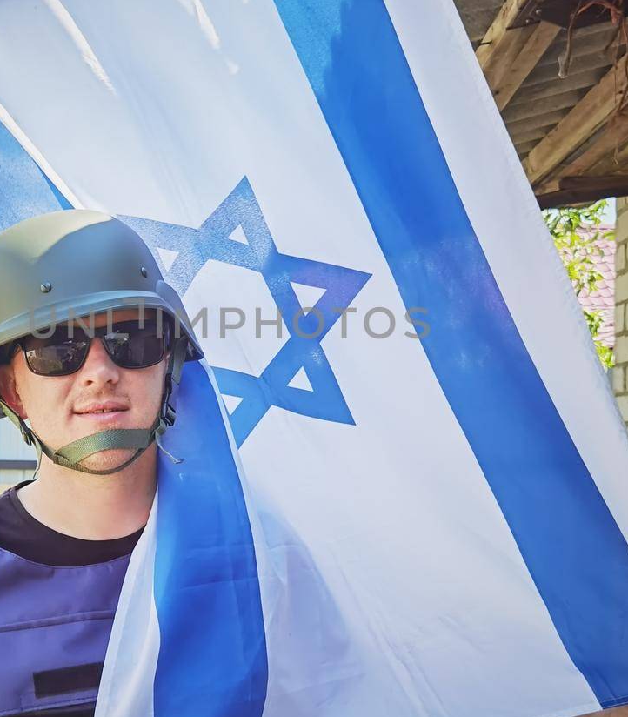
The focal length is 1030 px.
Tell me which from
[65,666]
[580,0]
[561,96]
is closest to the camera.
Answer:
[65,666]

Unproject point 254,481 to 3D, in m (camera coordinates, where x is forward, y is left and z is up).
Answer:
(1.78, 0.10, -0.21)

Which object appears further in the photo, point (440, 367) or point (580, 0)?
point (580, 0)

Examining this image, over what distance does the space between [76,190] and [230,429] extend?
20.7 inches

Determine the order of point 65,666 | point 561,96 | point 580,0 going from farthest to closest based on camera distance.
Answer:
1. point 561,96
2. point 580,0
3. point 65,666

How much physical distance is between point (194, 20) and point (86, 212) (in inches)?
17.1

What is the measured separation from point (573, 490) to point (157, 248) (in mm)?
842

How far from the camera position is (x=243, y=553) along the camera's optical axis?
1698 millimetres

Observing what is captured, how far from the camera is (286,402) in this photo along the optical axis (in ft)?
5.98

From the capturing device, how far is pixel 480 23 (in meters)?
3.13

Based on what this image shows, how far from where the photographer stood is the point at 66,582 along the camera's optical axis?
1.68 meters

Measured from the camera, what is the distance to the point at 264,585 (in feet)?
5.57

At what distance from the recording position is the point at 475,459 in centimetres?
183

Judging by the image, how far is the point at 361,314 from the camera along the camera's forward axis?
1.85m

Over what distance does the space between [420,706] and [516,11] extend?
1.95m

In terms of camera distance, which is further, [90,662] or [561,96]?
[561,96]

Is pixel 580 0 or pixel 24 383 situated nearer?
pixel 24 383

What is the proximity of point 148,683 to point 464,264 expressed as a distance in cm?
88

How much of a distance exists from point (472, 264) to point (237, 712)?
85cm

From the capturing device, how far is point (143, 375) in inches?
66.3

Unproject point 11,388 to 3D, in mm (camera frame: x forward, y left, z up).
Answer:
(1793, 536, -53)

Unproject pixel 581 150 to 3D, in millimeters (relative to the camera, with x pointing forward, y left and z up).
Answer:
(4652, -1177, 922)

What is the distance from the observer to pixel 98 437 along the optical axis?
164 centimetres
